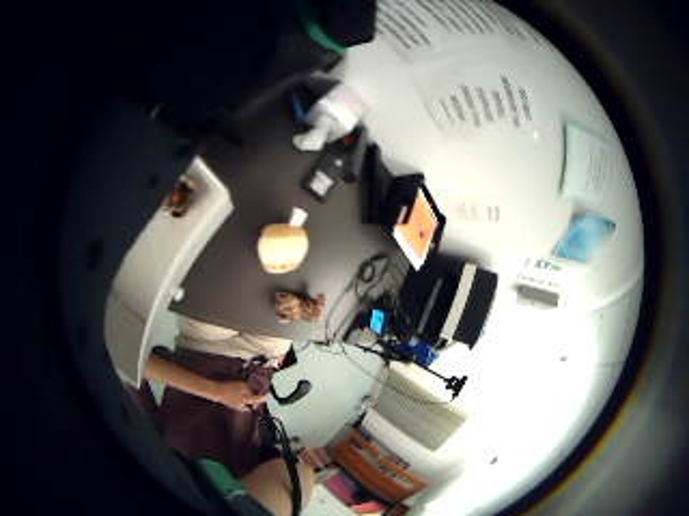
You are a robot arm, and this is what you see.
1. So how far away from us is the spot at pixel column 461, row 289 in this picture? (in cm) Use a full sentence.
Seen from the camera, the spot at pixel column 461, row 289 lies at a depth of 87.4cm.
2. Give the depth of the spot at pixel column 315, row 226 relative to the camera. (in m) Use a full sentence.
Measured from the camera, the spot at pixel column 315, row 226 is 0.475m away.
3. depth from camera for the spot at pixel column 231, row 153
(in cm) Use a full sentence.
The distance from the camera to the spot at pixel column 231, row 153 is 29.1cm.
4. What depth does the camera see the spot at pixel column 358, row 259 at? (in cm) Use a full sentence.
In this image, the depth of the spot at pixel column 358, row 259 is roughly 60.9cm.
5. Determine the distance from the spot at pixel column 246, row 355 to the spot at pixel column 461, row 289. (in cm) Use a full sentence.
A straight line from the spot at pixel column 246, row 355 to the spot at pixel column 461, row 289 would be 117.0cm long.
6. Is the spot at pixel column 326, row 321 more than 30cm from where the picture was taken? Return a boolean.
True
